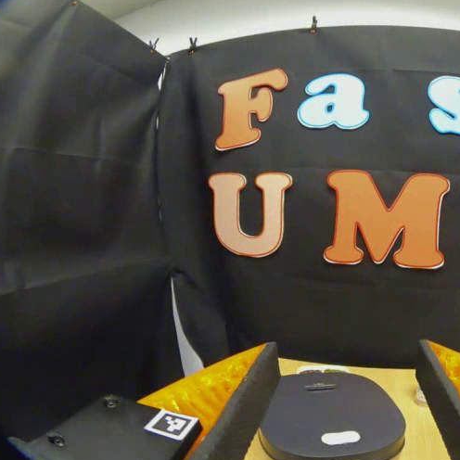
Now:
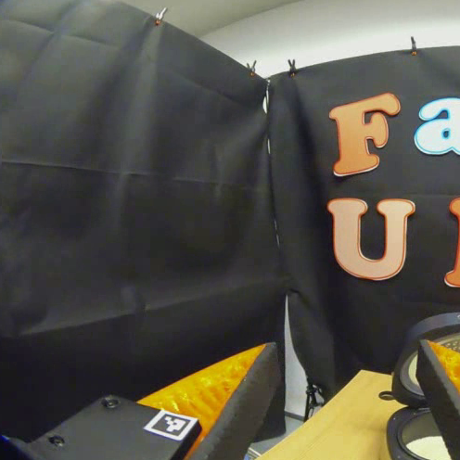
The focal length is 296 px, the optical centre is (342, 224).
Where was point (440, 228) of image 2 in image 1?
[317, 202]
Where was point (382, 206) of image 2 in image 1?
[260, 180]
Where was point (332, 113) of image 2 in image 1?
[221, 88]
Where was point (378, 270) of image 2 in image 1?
[257, 246]
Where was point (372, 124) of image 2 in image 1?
[257, 99]
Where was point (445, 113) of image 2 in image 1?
[332, 88]
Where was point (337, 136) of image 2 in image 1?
[222, 111]
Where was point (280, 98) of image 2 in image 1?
[175, 75]
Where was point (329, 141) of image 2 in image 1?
[215, 116]
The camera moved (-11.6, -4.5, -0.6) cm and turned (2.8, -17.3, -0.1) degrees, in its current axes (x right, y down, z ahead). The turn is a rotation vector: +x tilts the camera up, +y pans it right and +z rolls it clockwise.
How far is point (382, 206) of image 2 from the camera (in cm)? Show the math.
Same point in image 1: (260, 180)
Lens distortion: too large to triangulate
Estimated depth ~ 99.3 cm
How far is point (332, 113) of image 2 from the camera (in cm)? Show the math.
Same point in image 1: (221, 88)
Lens distortion: too large to triangulate
Estimated depth ~ 108.4 cm
